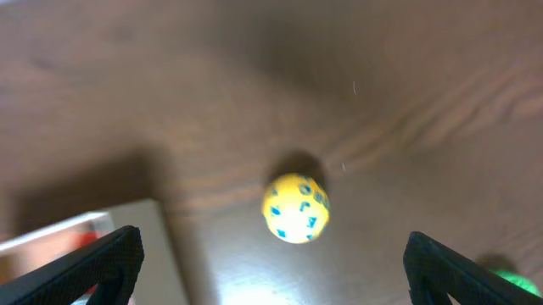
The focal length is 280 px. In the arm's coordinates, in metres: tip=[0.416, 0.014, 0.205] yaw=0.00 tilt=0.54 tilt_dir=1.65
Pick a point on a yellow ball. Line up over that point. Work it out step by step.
Yellow ball: at (294, 204)
Where the gripper would land: (277, 209)
Gap right in the image ≈ 0.015 m
Gap up in the image ≈ 0.005 m
Image right, in the arm's axes = (cos(yaw), sin(yaw)) = (cos(0.00), sin(0.00)) = (1.000, 0.000)
Image up, in the arm's axes = (-sin(yaw), cos(yaw)) = (0.000, 1.000)
Move = gap right × image right + gap up × image up = 0.015 × (1.000, 0.000) + 0.005 × (0.000, 1.000) = (0.015, 0.005) m
Target = tip + move = (0.416, 0.014) + (0.015, 0.005) = (0.431, 0.019) m
Distance to move = √(0.015² + 0.005²) = 0.016 m
Lined up to begin with (within 0.02 m)? 0.016 < 0.02, so yes
